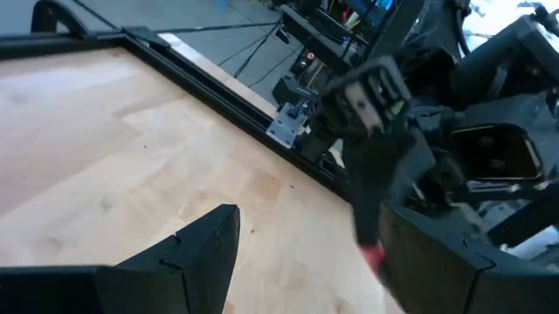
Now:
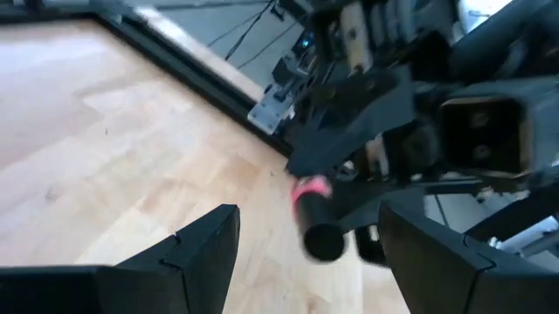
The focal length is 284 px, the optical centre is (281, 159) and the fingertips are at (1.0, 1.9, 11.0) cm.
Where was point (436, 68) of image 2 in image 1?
[438, 85]
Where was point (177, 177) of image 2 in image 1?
[210, 189]
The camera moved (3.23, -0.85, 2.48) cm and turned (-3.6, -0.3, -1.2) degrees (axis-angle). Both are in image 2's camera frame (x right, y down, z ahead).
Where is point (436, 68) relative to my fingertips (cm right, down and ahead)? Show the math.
In image 1: (438, 85)
Lens distortion: small
Without the rotation = (438, 85) rotated by (3.6, 0.3, 1.2) degrees = (445, 69)
Parallax in x = 445 - 436 = 9 px, too small to triangulate
Depth by eye ≈ 20.8 cm
Right of the camera = (x - centre x) · depth / focal length = (436 - 281) · 20.8 / 284 = 11.4 cm
Down from the camera = (y - centre y) · depth / focal length = (68 - 159) · 20.8 / 284 = -6.7 cm
Offset = (right, down, depth) - fingertips = (11.4, -6.7, 20.8) - (1.0, 1.9, 11.0) = (10.4, -8.6, 9.8) cm
Between the fingers? no
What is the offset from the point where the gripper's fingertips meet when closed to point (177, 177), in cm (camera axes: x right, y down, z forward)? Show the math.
In image 1: (210, 189)
Lens distortion: small
Without the rotation = (210, 189) rotated by (3.6, 0.3, 1.2) degrees = (211, 170)
Parallax in x = 211 - 177 = 34 px
Pixels from centre = 211 - 281 = -70 px
Depth = (focal length · move right - pixels from centre · move ahead) / parallax = (284 · 3.23 - (-70) · 2.48) / 34 = (917.32 - (-173.6)) / 34 = 1090.92 / 34 = 32.1 cm
Right of the camera = (x - centre x) · depth / focal length = (177 - 281) · 32.1 / 284 = -11.8 cm
Down from the camera = (y - centre y) · depth / focal length = (177 - 159) · 32.1 / 284 = 2.0 cm
Offset = (right, down, depth) - fingertips = (-11.8, 2.0, 32.1) - (1.0, 1.9, 11.0) = (-12.8, 0.1, 21.1) cm
Between the fingers? no
